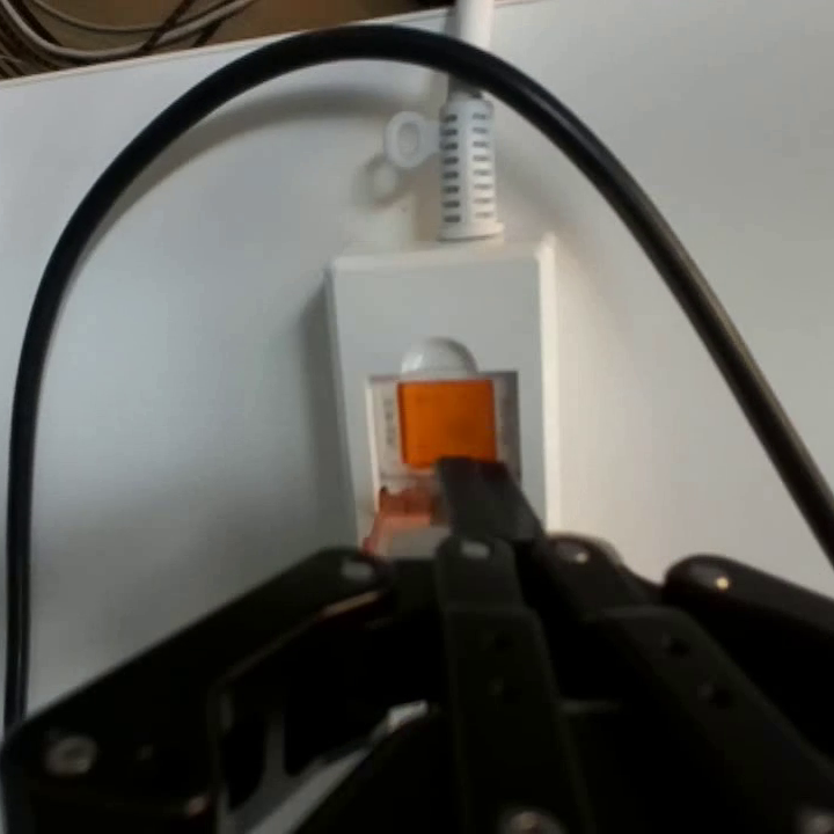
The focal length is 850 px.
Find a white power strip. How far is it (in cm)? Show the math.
Position in the image: (444, 308)
Edge pixels: (338, 395), (558, 382)
Span in the image = √((558 − 338)² + (395 − 382)²) = 220 px
Physical span ≈ 4.7 cm
Distance from the camera = focal length × physical span ÷ span in the image = 850 × 4.7 ÷ 220 = 18.2 cm
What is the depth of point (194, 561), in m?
0.26
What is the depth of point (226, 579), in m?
0.26
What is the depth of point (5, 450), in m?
0.27
